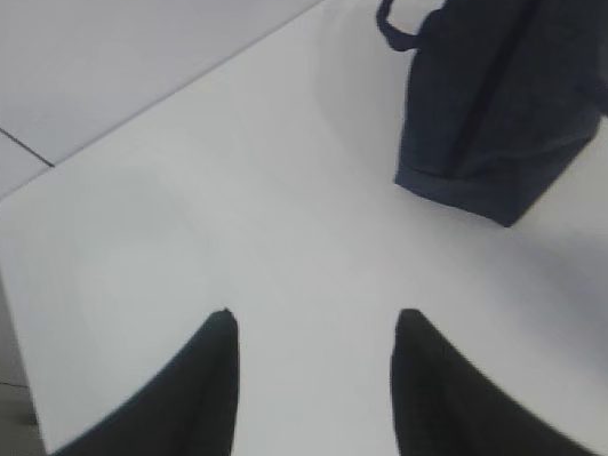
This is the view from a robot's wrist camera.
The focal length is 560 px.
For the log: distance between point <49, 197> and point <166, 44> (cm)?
23.1
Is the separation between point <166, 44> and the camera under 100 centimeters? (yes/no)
Yes.
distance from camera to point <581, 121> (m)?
0.386
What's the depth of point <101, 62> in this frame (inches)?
23.3
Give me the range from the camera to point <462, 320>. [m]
0.502
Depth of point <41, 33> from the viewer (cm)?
53.3
